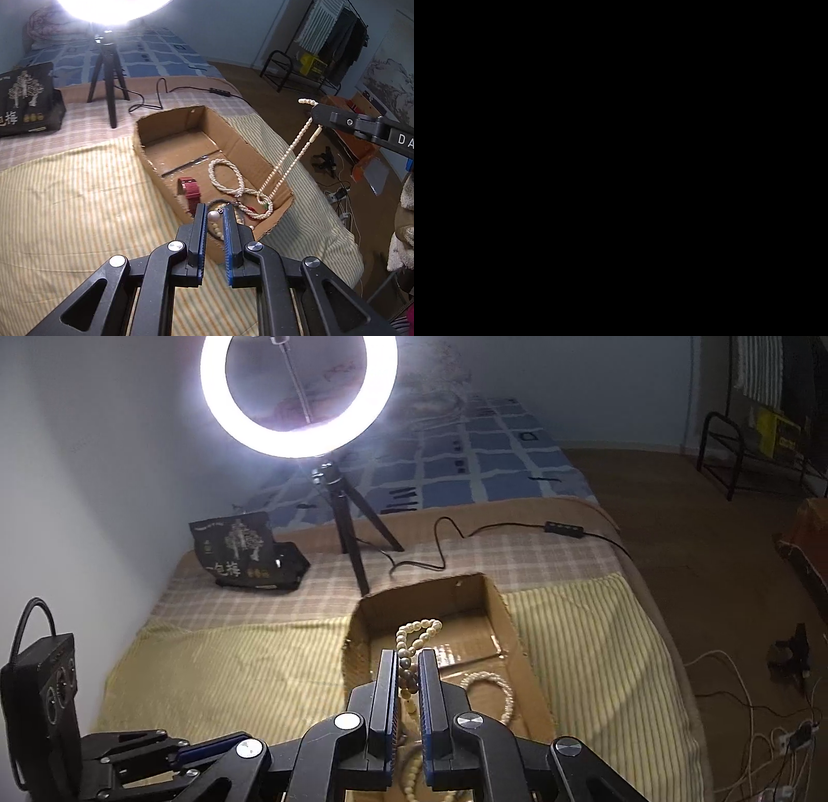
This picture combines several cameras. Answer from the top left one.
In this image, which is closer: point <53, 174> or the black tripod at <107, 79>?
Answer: Point <53, 174> is the nearer one.
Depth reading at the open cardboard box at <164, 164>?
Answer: Approximately 0.327m.
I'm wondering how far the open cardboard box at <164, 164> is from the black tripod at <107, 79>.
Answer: Estimated: 0.213m.
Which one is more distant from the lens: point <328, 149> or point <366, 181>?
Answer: Point <366, 181> lies farther out.
